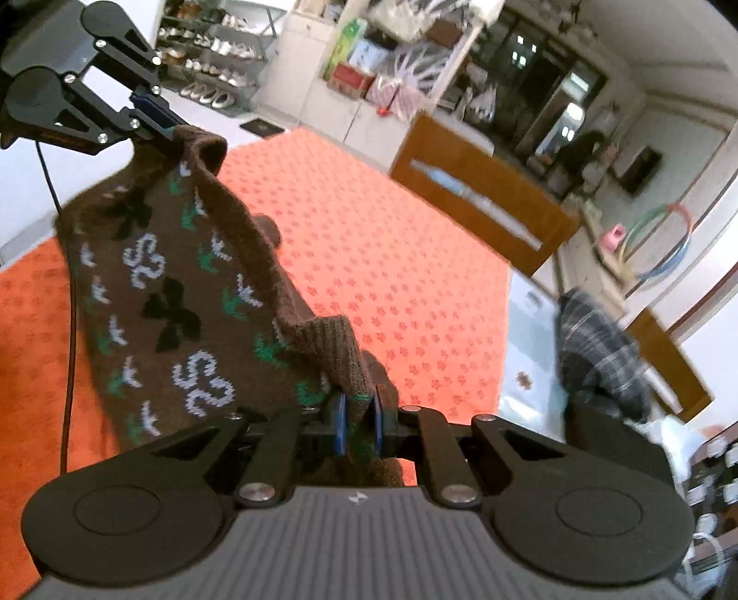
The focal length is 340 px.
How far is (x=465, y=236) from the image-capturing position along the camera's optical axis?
604mm

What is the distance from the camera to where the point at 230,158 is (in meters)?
0.469

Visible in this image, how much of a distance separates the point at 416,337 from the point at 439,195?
0.433 m

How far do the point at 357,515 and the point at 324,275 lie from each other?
0.359 metres

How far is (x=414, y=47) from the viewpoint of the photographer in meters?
1.897

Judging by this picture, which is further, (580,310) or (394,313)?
(580,310)

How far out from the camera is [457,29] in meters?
1.673

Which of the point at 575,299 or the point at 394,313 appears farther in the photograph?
the point at 575,299

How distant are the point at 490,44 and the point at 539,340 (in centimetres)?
448.3

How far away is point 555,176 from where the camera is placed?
4026 mm

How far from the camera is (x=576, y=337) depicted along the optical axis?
453 mm

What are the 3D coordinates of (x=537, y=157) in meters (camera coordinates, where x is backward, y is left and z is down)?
(-3.975, -2.441, -2.133)

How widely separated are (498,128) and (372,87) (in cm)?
246.6

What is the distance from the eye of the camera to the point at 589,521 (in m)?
0.042

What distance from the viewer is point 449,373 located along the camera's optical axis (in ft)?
1.271

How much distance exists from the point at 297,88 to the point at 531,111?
10.456 ft

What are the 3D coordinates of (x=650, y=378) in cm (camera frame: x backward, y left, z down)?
(-62.6, -72.8, 16.9)

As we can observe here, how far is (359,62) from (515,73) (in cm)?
274.6

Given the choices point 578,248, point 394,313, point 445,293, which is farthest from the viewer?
point 578,248

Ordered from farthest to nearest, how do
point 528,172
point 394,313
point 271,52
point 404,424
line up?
point 528,172 > point 271,52 > point 394,313 > point 404,424

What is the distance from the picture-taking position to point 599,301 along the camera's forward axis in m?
2.310

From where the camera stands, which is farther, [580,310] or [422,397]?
[580,310]

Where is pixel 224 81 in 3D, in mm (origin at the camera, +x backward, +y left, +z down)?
(-2059, 1055, -1774)
